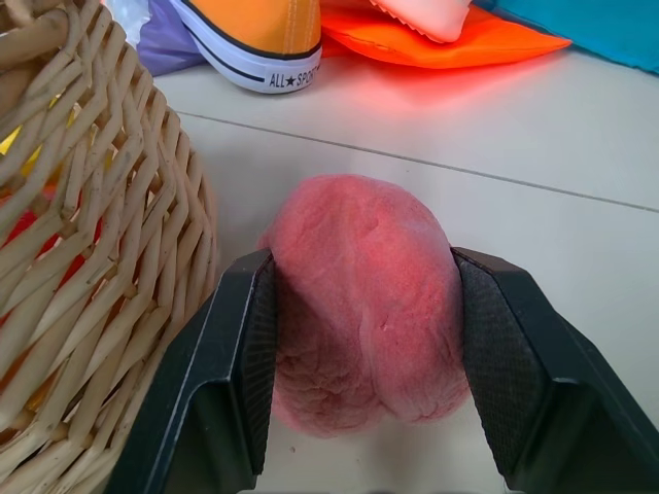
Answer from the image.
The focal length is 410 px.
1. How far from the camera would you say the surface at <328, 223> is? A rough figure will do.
Depth: 9 cm.
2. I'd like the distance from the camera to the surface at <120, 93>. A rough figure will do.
About 10 cm from the camera.
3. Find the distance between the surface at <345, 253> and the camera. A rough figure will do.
It's roughly 9 cm from the lens.
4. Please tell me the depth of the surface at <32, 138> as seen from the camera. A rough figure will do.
7 cm from the camera.
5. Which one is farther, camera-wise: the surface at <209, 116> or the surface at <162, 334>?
The surface at <209, 116> is the more distant one.
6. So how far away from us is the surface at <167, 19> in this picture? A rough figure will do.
I'd estimate 24 cm.
